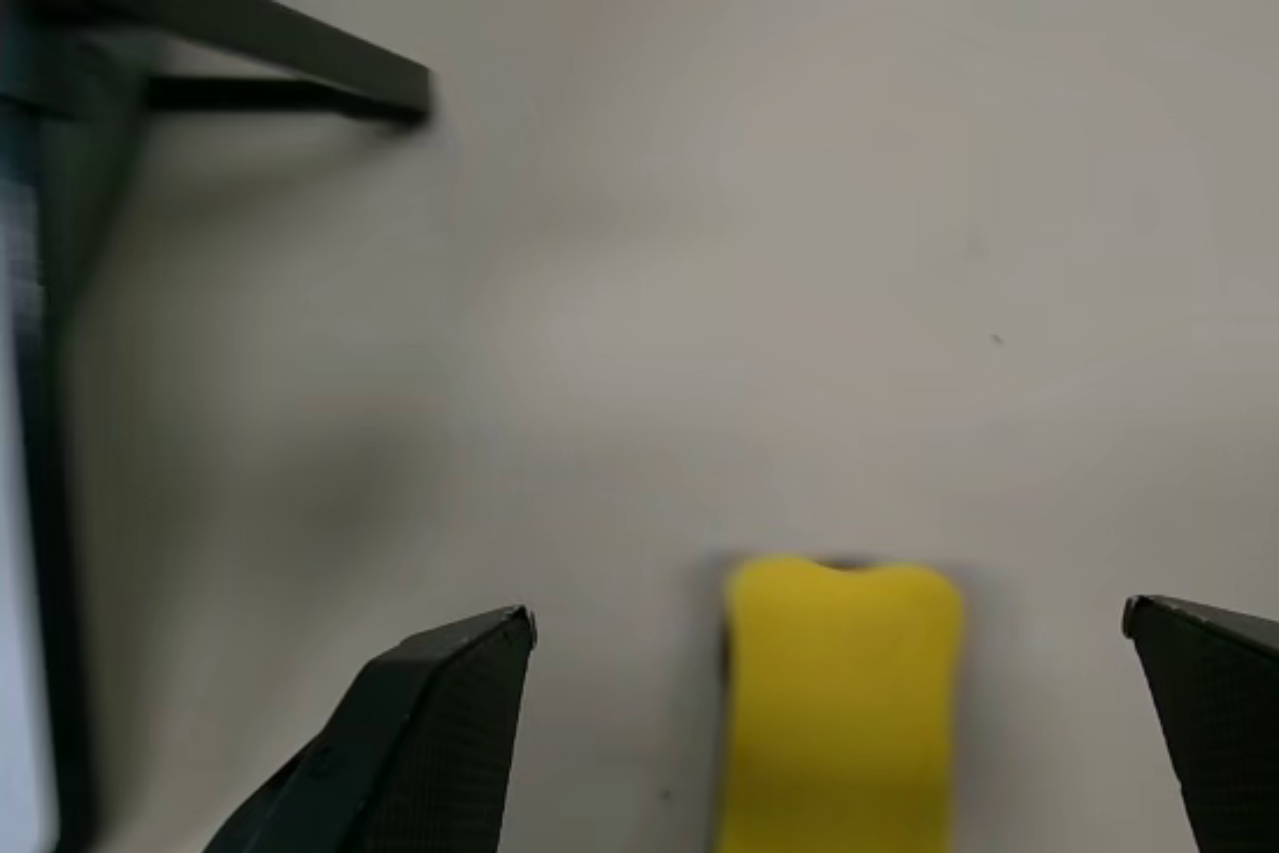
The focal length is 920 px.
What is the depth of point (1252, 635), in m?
0.082
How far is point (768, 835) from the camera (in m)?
0.136
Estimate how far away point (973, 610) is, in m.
0.156
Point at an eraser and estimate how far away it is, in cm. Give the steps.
Position in the image: (842, 793)
Opposite edges: (718, 796), (950, 814)
Span in pixels = √((950 - 718)² + (814 - 796)²) = 233 px
Physical span ≈ 3.5 cm
Distance = focal length · physical span / span in pixels = 920 · 3.5 / 233 = 13.8 cm
